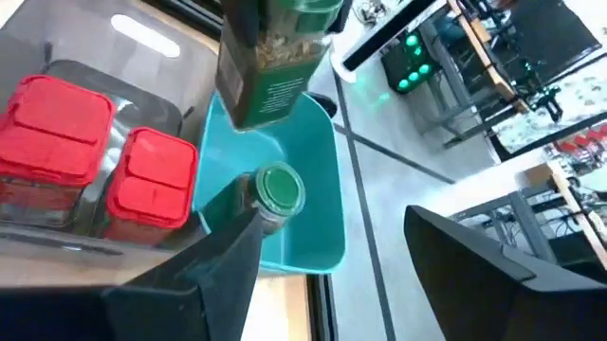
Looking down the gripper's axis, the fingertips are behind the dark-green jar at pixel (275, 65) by 1.9 in.
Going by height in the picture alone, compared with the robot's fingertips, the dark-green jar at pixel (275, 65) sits higher.
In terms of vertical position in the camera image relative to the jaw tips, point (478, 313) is further down.
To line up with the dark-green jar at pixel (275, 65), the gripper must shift left.
